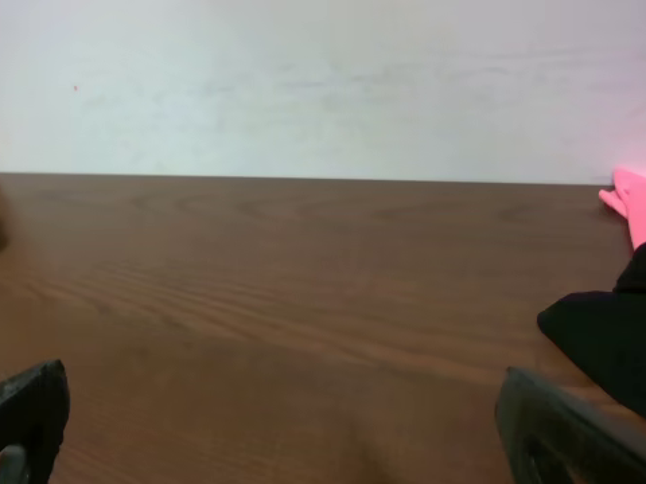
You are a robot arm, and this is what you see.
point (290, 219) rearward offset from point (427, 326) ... 18.7cm
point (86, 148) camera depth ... 78.7cm
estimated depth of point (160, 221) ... 58.9cm
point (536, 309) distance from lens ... 36.9cm
